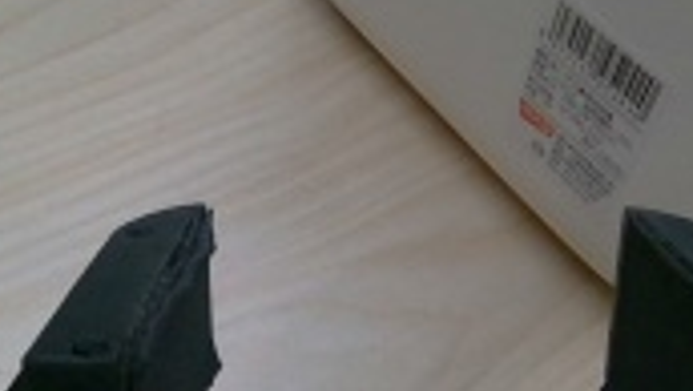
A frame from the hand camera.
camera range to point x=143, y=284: 83 millimeters
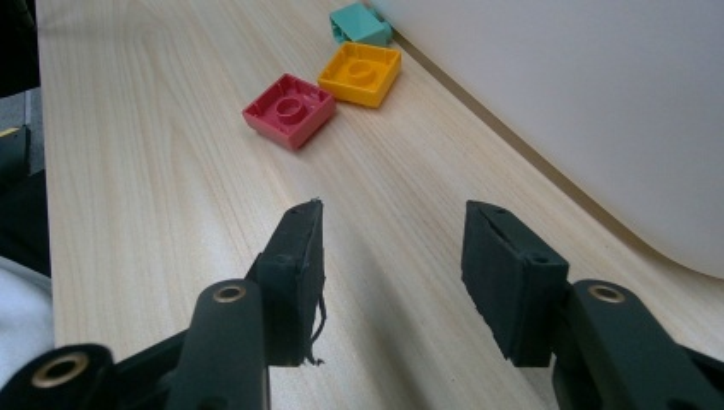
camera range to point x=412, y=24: 180 millimeters
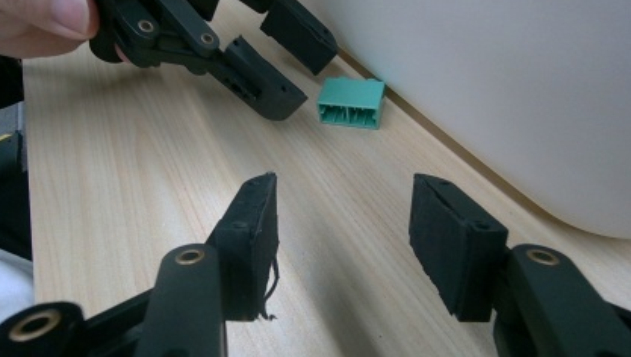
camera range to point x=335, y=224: 145 millimeters
